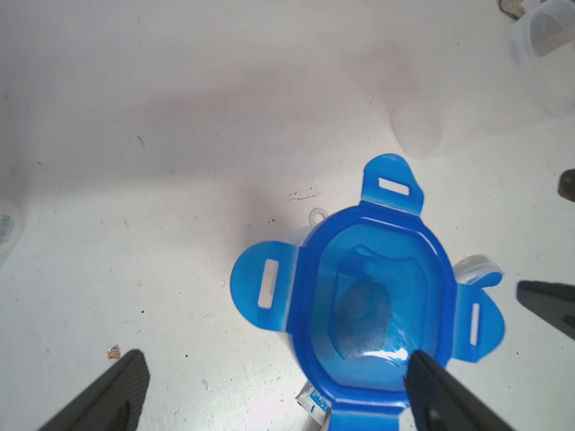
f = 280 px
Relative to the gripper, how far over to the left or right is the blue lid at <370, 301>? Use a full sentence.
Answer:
The side-to-side move that centers the gripper on the blue lid at <370, 301> is 4.8 cm to the right.
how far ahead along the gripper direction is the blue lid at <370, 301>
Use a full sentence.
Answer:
The approach-axis offset between the TCP and the blue lid at <370, 301> is 3.3 cm.
